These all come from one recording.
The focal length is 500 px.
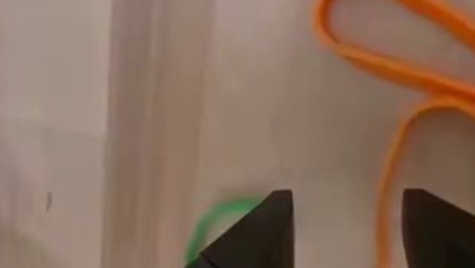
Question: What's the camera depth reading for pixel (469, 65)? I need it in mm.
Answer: 102 mm

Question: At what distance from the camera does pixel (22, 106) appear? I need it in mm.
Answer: 143 mm

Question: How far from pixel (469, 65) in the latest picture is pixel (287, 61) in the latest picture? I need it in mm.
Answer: 40 mm

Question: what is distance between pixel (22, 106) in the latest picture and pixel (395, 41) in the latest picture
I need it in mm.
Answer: 100 mm

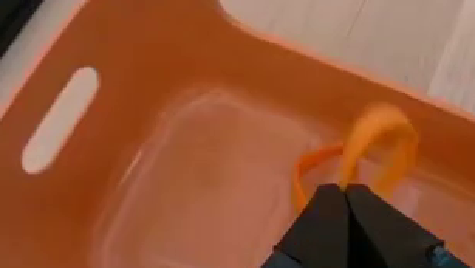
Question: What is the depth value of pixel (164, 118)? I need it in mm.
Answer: 181 mm

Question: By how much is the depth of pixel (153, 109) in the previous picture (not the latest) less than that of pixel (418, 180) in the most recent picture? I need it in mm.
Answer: 34 mm

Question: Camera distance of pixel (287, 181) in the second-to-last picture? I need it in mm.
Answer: 123 mm

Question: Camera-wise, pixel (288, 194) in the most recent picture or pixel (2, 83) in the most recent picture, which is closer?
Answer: pixel (288, 194) in the most recent picture

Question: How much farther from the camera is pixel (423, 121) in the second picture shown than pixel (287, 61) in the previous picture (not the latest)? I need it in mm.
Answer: 29 mm

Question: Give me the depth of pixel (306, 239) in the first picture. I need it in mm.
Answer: 125 mm

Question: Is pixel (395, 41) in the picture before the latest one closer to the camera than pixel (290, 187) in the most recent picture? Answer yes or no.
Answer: yes

